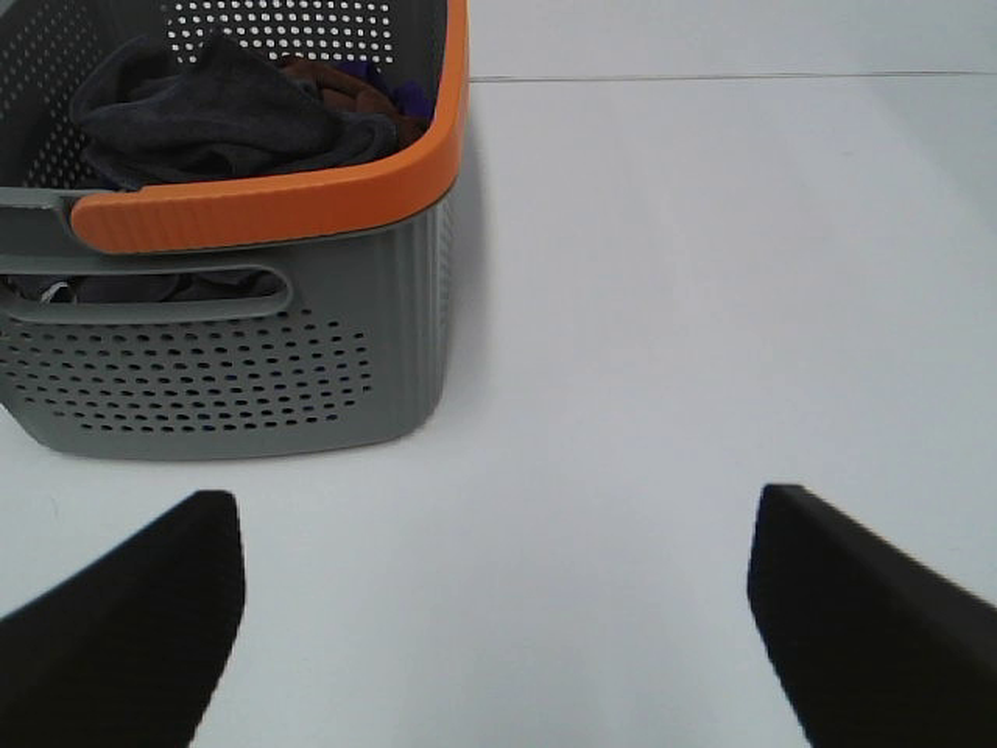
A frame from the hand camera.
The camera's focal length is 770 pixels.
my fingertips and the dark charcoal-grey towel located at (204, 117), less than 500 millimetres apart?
Yes.
